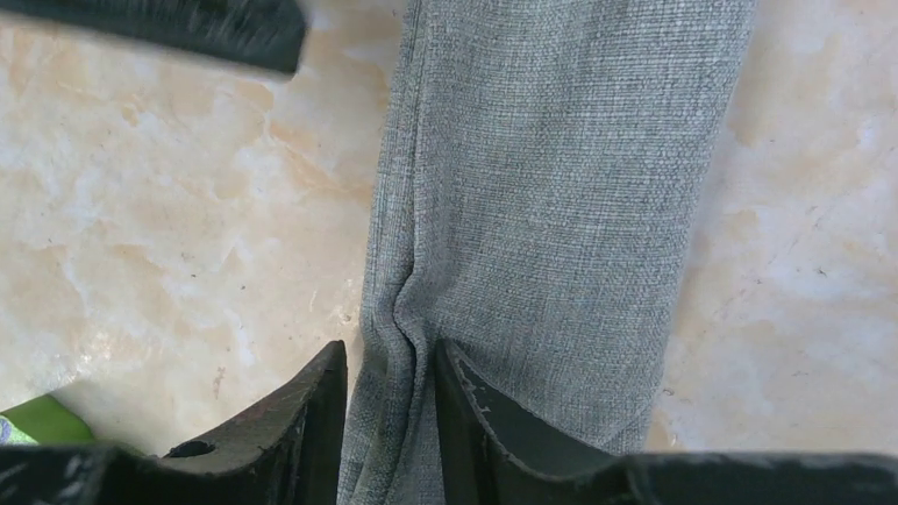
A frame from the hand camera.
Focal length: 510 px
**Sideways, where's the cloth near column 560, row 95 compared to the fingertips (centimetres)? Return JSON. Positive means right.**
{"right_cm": 4.7}

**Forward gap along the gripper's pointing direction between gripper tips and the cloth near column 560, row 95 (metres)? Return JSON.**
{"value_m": 0.047}

